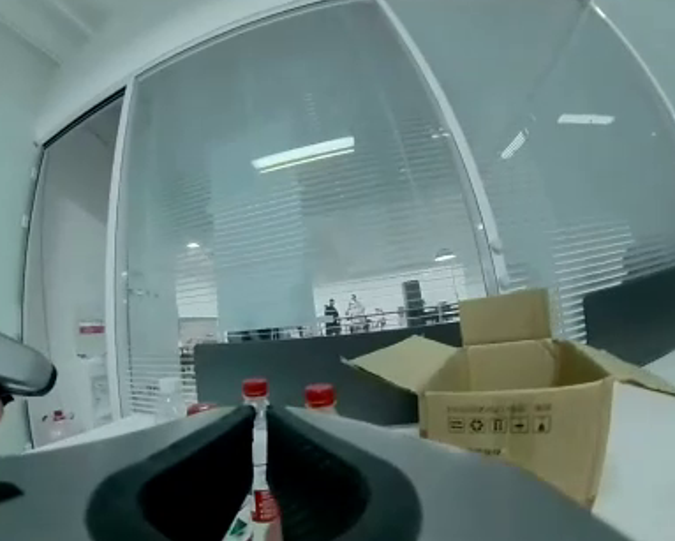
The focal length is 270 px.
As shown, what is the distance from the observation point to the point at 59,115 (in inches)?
36.89

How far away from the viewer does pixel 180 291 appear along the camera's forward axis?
78.9 cm

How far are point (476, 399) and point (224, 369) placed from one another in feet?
2.088

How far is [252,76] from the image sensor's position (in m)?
0.881

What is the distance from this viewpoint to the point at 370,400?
63.6cm

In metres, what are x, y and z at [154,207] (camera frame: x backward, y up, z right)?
(-0.830, 0.253, -0.682)

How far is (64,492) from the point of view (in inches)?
0.93

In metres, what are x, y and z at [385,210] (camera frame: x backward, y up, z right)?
(-0.782, 0.172, 0.141)

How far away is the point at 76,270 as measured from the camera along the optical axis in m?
1.424

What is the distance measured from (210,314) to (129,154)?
2.763ft

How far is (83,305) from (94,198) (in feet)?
2.855

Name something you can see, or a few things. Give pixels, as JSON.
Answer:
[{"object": "open cardboard box", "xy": [513, 388]}]

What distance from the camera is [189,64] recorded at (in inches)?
36.49

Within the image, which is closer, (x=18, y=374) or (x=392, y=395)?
(x=18, y=374)

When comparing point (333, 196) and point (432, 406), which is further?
point (333, 196)

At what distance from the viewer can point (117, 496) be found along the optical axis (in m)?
0.029

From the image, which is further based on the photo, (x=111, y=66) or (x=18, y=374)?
(x=111, y=66)

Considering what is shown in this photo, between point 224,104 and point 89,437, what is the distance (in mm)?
1232
